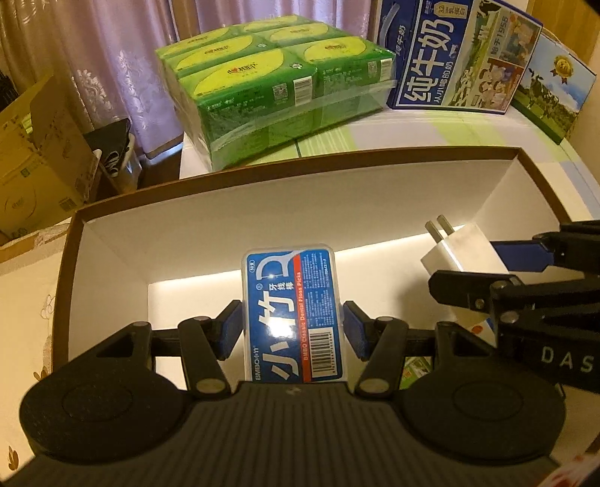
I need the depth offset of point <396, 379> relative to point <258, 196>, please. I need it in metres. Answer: -0.11
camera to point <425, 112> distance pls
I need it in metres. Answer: 0.38
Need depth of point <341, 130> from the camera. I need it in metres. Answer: 0.35
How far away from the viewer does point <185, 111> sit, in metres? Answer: 0.28
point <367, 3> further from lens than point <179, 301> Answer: Yes
